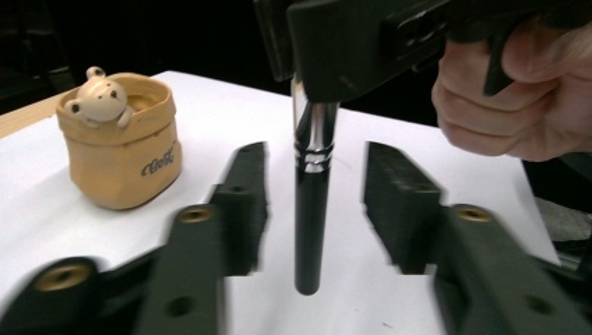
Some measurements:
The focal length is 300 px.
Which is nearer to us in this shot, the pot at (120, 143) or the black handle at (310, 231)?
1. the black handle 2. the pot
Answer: 1. the black handle
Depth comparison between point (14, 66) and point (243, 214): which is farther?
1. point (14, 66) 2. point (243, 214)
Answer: 1. point (14, 66)
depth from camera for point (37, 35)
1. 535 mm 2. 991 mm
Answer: 2. 991 mm
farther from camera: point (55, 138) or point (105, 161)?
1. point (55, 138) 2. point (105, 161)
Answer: 1. point (55, 138)
